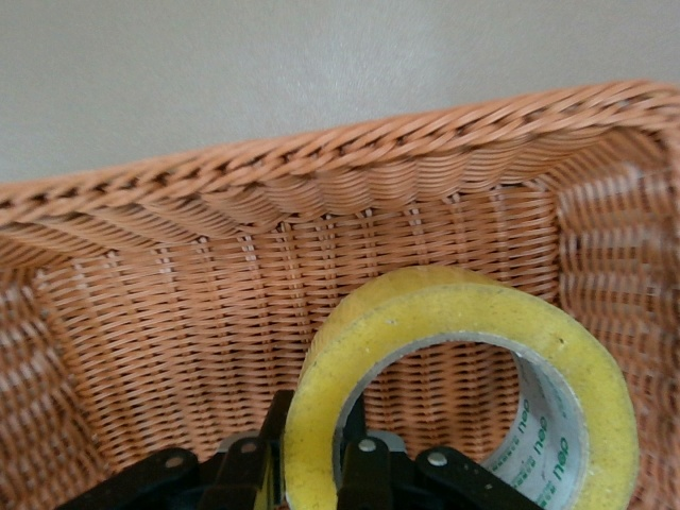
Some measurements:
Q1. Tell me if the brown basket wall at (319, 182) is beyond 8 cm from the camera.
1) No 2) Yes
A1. 2)

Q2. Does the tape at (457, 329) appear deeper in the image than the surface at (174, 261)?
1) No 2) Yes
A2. 1)

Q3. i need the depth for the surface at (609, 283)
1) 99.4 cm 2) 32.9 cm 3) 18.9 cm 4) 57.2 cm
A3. 3)

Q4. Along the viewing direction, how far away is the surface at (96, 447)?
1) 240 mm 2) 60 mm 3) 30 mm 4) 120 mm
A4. 1)

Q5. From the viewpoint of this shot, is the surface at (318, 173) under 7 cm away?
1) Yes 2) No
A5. 2)

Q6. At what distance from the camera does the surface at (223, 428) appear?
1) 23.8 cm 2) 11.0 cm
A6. 1)

